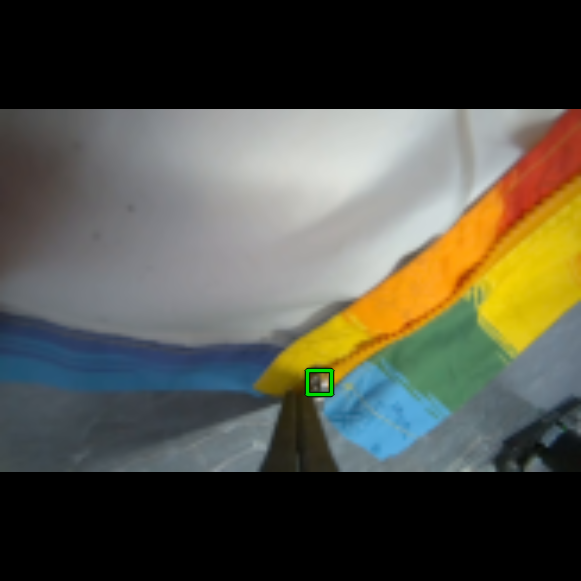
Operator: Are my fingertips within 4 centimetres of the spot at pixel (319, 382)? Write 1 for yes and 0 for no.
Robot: 1
